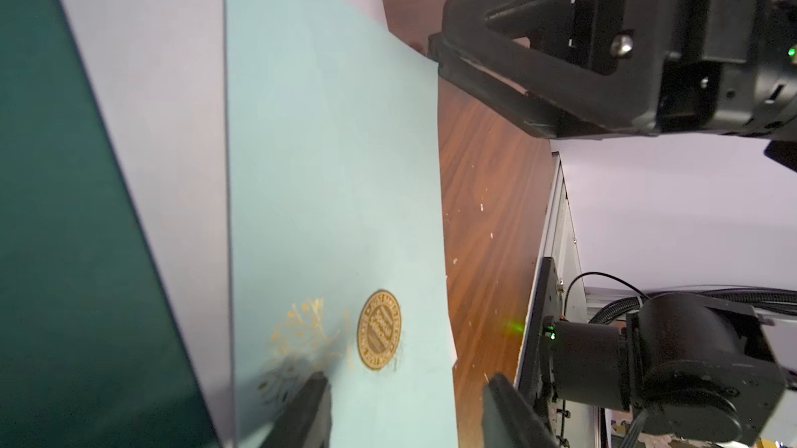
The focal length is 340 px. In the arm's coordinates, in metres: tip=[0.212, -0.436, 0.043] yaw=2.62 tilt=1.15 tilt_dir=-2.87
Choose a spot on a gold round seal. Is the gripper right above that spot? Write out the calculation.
Gold round seal: pixel (380, 321)
Where the gripper would land: (340, 368)
Gap right in the image: about 0.020 m
Gap up in the image: about 0.011 m
Image right, in the arm's axes = (cos(yaw), sin(yaw)) = (cos(2.62), sin(2.62)) = (-0.867, 0.498)
Image up, in the arm's axes = (-sin(yaw), cos(yaw)) = (-0.498, -0.867)
Move = gap right * image right + gap up * image up = 0.020 * (-0.867, 0.498) + 0.011 * (-0.498, -0.867) = (-0.023, 0.000) m
New position = tip + move = (0.212, -0.436) + (-0.023, 0.000) = (0.189, -0.436) m
Distance to move = sqrt((-0.023)^2 + 0.000^2) = 0.023 m
Lined up (within 0.02 m)? 0.023 >= 0.02, so no
